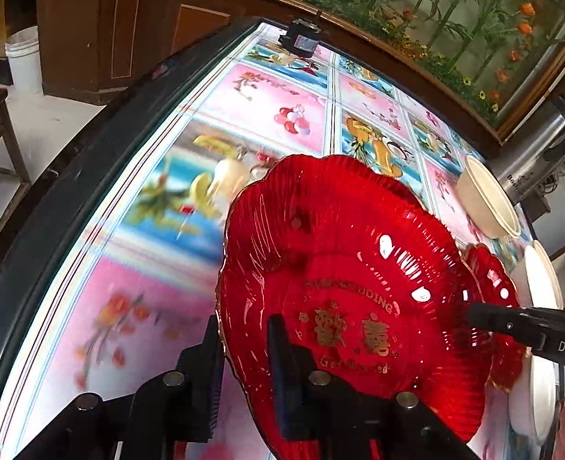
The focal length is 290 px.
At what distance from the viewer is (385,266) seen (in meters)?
0.203

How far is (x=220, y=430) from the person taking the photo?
117 millimetres

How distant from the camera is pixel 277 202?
0.508 ft

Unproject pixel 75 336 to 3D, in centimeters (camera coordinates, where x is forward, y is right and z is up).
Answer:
(11.1, -10.4, -5.3)

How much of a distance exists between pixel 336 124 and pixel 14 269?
1.099 ft

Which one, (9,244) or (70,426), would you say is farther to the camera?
(9,244)

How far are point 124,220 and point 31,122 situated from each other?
58.14 inches

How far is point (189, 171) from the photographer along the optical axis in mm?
199

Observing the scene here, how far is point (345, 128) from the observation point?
1.065 feet

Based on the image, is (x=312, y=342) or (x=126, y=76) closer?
(x=312, y=342)

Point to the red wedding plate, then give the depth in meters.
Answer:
(353, 269), 0.192 meters

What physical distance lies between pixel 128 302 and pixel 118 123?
14.9 cm

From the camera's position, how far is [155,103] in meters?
0.225

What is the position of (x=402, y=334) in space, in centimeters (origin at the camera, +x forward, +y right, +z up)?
(18.6, 8.9, -7.3)

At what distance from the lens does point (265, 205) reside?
0.147 metres

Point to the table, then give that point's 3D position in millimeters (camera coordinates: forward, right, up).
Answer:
(148, 297), at (140, -72, -36)

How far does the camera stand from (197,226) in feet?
0.581

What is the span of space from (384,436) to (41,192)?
22.2 cm

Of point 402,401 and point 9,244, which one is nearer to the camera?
point 402,401
